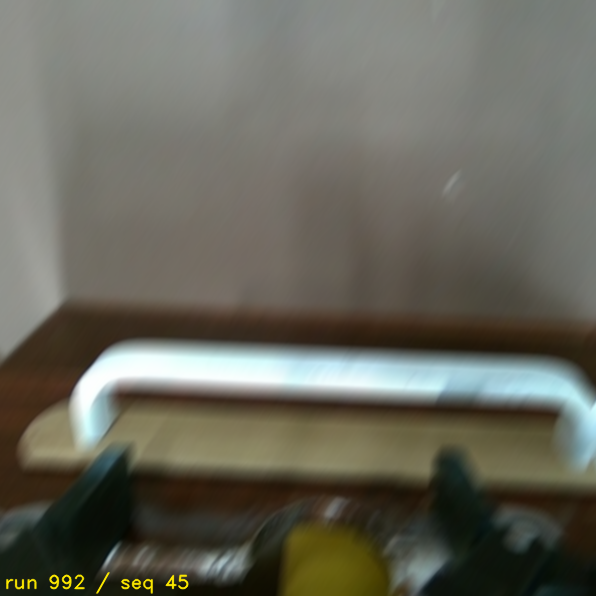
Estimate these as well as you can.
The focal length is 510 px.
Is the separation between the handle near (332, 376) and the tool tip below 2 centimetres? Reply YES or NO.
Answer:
NO
